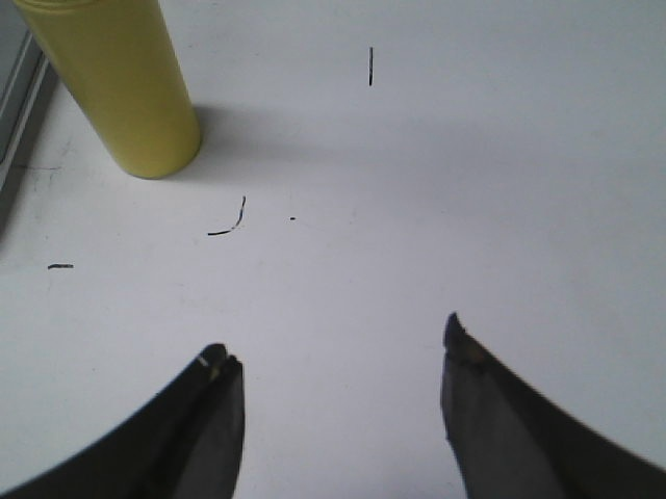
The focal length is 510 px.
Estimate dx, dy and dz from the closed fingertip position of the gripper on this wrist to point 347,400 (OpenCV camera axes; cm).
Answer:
(0.7, 6.4, 18.4)

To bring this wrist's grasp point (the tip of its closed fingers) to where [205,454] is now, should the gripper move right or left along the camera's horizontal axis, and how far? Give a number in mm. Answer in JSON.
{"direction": "left", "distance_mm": 24}

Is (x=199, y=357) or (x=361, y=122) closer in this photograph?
(x=199, y=357)

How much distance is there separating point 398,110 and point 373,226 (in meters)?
0.100

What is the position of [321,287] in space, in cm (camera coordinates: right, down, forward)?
(-0.6, 3.2, 32.9)

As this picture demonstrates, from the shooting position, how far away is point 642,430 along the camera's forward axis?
296 mm

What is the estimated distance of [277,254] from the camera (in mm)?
338

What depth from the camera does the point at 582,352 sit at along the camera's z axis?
315mm

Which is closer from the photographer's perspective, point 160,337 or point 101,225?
point 160,337

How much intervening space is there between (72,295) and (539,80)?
1.216 ft

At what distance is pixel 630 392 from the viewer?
0.305 meters

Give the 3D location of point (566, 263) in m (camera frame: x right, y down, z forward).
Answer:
(0.156, 0.017, 0.339)

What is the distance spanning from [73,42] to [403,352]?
242 mm

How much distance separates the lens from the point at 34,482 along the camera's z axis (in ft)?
0.213

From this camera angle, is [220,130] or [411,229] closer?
[411,229]

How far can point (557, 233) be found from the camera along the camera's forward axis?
1.143ft

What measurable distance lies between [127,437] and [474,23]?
1.420 feet

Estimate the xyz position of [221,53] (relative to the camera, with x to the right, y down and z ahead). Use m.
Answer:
(-0.085, -0.144, 0.404)

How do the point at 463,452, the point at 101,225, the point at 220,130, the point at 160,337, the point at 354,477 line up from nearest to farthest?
the point at 463,452, the point at 354,477, the point at 160,337, the point at 101,225, the point at 220,130

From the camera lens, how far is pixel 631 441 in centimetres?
29.4

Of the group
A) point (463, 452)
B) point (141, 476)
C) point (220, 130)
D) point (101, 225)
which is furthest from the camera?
point (220, 130)

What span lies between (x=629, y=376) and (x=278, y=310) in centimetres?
21.5

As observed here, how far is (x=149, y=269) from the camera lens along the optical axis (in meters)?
0.330

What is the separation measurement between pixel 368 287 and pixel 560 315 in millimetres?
121

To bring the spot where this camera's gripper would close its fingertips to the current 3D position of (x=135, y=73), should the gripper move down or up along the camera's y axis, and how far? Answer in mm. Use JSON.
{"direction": "up", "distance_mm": 118}

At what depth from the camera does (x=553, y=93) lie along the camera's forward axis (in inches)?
15.71

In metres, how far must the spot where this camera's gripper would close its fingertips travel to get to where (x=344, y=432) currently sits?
0.194
